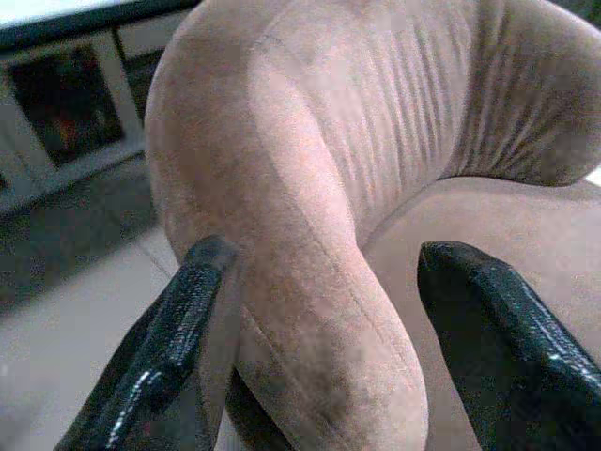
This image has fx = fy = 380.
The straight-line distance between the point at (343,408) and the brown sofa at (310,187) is 158 mm.
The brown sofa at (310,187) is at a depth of 302 mm.
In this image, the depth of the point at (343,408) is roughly 231 mm.
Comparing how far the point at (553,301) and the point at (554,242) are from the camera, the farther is the point at (554,242).
